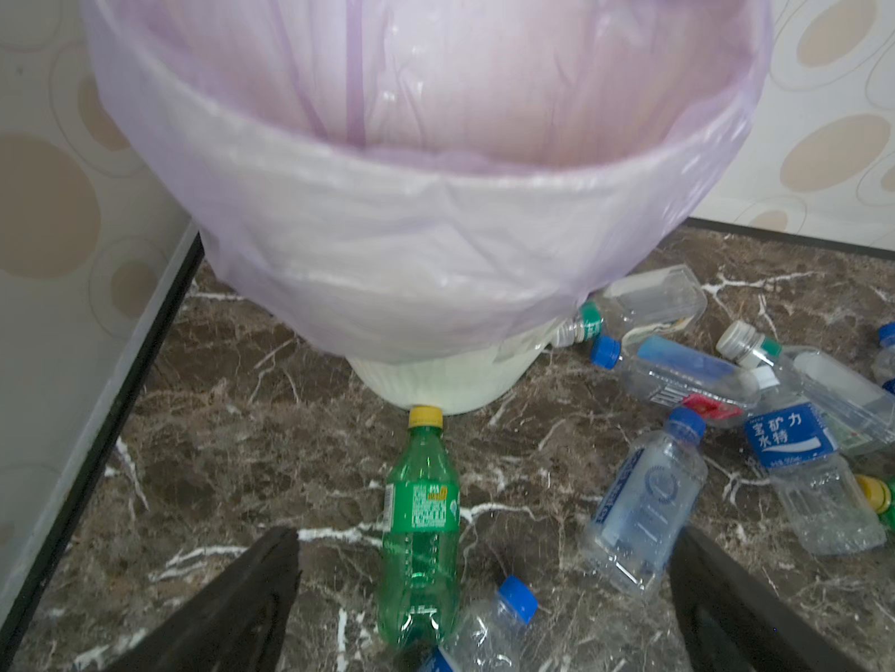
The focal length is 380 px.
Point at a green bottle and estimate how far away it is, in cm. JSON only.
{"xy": [419, 584], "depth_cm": 27.0}
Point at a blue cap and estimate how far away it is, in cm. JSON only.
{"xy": [516, 593], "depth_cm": 28.9}
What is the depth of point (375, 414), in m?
0.367
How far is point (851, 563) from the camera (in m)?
0.362
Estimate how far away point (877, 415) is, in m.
0.358
